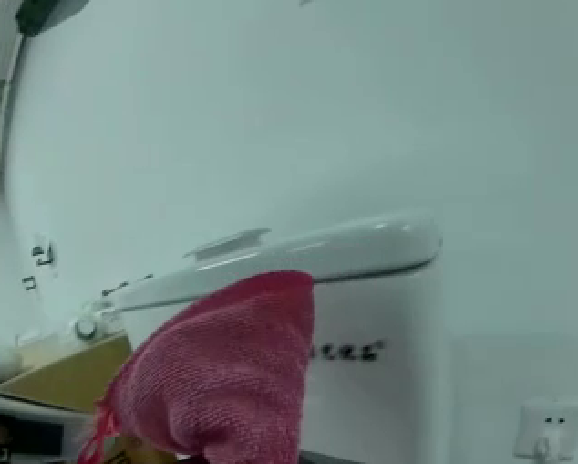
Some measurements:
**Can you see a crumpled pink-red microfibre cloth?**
Yes.

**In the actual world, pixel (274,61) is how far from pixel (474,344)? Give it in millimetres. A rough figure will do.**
460 mm.

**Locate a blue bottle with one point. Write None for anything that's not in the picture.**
None

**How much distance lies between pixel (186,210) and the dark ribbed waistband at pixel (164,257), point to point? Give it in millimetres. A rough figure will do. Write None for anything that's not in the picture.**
None

